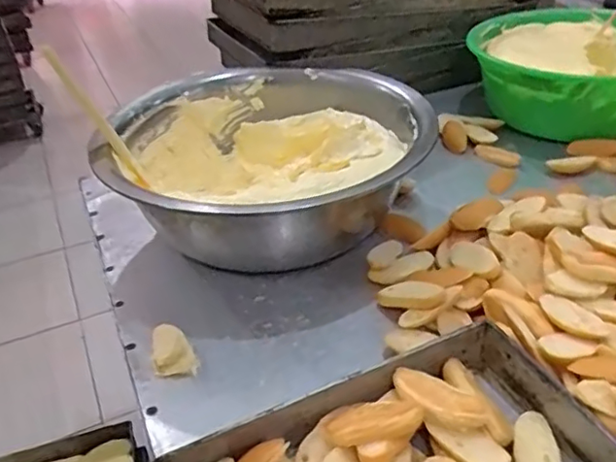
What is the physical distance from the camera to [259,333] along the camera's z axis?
28.32 inches

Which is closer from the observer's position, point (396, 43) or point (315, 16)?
point (315, 16)

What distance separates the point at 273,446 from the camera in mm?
532

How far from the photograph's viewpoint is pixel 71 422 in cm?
165.8

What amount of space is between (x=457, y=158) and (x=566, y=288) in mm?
439

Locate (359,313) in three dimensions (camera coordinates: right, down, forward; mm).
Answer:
(63, 102, 739)

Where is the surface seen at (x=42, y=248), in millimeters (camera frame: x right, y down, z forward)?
(-841, 57, 1889)

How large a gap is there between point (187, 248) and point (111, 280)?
128mm

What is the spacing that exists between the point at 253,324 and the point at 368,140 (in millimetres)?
301

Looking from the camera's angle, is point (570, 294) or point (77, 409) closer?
point (570, 294)

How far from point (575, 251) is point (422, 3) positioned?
2.341 feet

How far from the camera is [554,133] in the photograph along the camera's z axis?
1.068 metres

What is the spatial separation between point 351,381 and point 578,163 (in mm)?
632

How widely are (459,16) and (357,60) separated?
0.245 meters

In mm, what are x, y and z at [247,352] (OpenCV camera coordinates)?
(-71, 142, 695)

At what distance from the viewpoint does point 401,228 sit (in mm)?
906

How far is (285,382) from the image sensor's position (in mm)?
659

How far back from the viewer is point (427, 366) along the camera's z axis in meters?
0.604

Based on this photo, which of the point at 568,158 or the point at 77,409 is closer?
the point at 568,158

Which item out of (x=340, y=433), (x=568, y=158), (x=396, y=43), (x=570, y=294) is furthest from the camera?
(x=396, y=43)

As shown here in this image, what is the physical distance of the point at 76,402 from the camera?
164.3 cm

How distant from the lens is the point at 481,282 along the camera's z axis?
0.714 metres

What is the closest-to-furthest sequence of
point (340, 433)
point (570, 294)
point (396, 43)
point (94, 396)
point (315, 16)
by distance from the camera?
1. point (340, 433)
2. point (570, 294)
3. point (315, 16)
4. point (396, 43)
5. point (94, 396)
